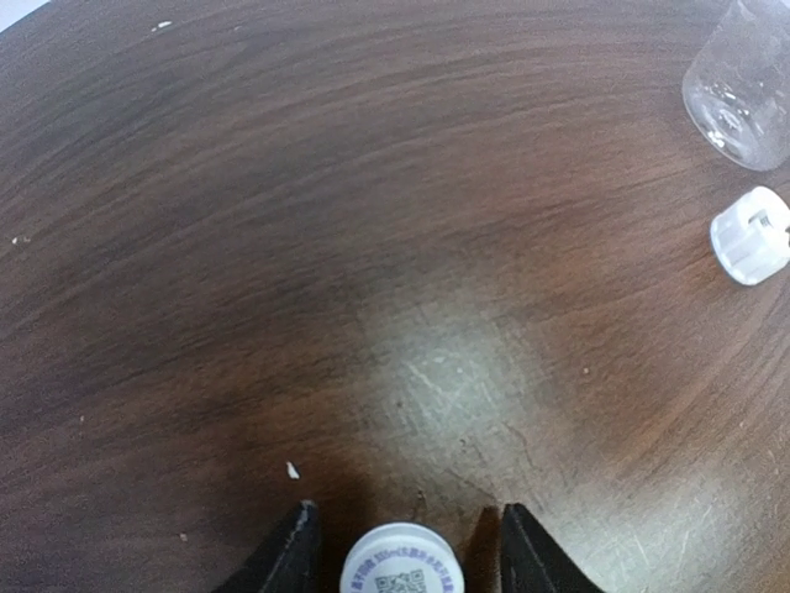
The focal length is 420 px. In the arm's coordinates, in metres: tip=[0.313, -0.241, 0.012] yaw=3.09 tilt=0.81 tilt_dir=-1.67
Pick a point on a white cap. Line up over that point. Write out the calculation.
White cap: at (399, 556)
Going straight down, the gripper lands at: (410, 524)
Offset right in the picture ≈ -0.003 m
Offset up in the picture ≈ -0.007 m
Picture right, in the arm's axes = (cos(yaw), sin(yaw)) = (cos(3.09), sin(3.09)) = (-0.999, 0.052)
Picture up, in the arm's axes = (-sin(yaw), cos(yaw)) = (-0.052, -0.999)
Move = offset right × picture right + offset up × picture up = -0.003 × (-0.999, 0.052) + (-0.007) × (-0.052, -0.999) = (0.003, 0.007) m
Goal = tip + move = (0.313, -0.241) + (0.003, 0.007) = (0.316, -0.234) m
Distance to move = √(0.003² + 0.007²) = 0.008 m
Lined up before the move (within 0.02 m)? 0.008 < 0.02, so yes
